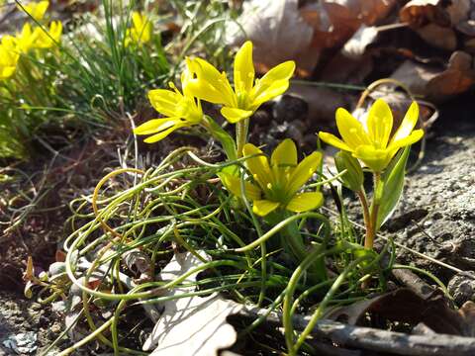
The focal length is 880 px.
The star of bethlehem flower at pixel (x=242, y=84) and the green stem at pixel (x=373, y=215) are 4.2cm apart.
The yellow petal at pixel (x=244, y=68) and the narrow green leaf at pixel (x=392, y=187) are 4.3cm apart.
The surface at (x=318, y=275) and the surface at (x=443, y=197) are 4.7cm apart.
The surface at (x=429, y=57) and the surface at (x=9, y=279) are 14.4cm apart.
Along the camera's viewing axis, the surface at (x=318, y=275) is 19.5cm out.
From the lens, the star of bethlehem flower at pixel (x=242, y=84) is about 19.9cm away.
